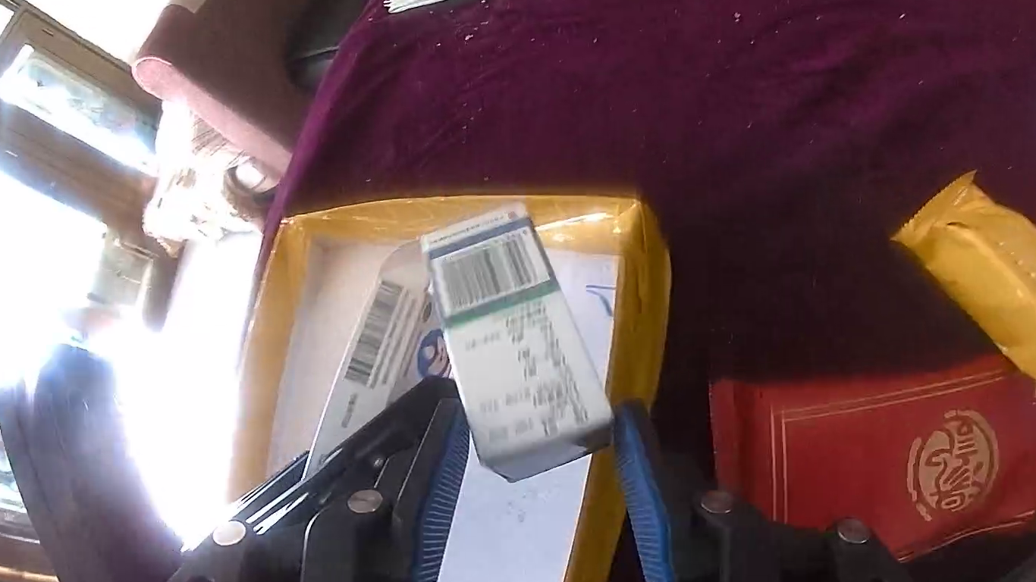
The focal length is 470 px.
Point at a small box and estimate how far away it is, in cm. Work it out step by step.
Pixel: (517, 345)
Endpoints: (451, 364), (574, 321)
Size in the image = sqrt((574 - 451)**2 + (364 - 321)**2) = 130 px
Actual size ~ 3.4 cm
Depth = focal length * actual size / size in the image = 470 * 3.4 / 130 = 12.3 cm
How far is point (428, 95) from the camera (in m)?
0.273
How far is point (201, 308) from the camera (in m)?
1.846
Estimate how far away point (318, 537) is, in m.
0.064
